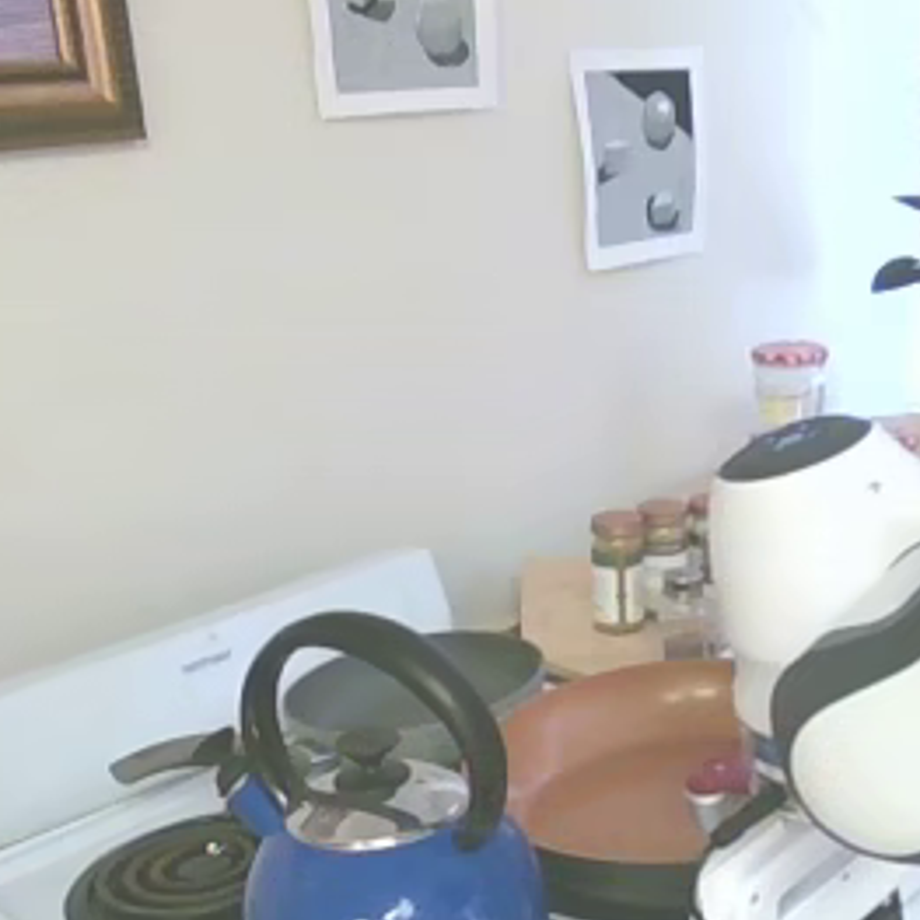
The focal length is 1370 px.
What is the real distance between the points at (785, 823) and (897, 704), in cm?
18.4
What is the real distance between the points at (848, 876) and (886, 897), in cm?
5.2
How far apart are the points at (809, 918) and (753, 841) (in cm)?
5.4
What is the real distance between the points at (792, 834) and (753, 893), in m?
0.035
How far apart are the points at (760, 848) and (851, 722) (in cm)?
16.4
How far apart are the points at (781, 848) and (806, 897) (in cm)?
3.6
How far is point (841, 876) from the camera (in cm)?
66.9
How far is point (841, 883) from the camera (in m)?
0.671
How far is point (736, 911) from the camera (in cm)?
62.9
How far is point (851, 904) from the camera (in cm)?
68.0
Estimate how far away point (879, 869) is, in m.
0.688
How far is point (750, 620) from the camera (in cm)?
60.3
